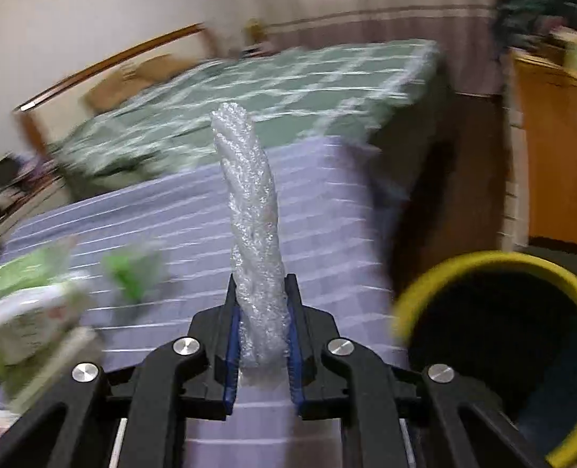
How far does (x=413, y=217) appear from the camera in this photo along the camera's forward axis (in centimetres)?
149.9

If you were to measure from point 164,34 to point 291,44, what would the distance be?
1302 millimetres

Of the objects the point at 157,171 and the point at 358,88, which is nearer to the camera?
the point at 157,171

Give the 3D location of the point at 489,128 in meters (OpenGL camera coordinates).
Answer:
(1.465, 0.709, -1.928)

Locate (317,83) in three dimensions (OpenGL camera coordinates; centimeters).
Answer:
(14.3, 67.7, -136.5)

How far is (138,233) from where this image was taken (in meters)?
0.420

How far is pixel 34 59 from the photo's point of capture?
1.586 metres

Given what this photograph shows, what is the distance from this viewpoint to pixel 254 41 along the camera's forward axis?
316.2cm

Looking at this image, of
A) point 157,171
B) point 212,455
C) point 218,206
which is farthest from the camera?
point 157,171

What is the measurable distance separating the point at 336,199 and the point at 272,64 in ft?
6.530

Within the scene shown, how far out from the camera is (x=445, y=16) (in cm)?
200.9

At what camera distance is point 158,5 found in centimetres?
225.0

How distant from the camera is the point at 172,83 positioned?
6.942 ft

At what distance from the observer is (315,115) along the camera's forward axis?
101.3 cm

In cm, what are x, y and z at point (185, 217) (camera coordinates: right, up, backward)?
(-13.6, 2.0, -41.7)

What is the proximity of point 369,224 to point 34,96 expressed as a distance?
254.3cm

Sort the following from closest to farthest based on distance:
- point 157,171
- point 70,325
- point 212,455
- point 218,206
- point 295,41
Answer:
point 212,455 < point 70,325 < point 218,206 < point 157,171 < point 295,41

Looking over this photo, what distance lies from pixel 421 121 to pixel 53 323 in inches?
57.72

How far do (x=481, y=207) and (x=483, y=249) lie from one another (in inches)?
11.43

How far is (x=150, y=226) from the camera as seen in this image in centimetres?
42.4

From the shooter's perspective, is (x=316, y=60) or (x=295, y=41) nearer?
(x=316, y=60)

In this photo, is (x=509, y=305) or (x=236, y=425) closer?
(x=236, y=425)

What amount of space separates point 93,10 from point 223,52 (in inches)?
58.26
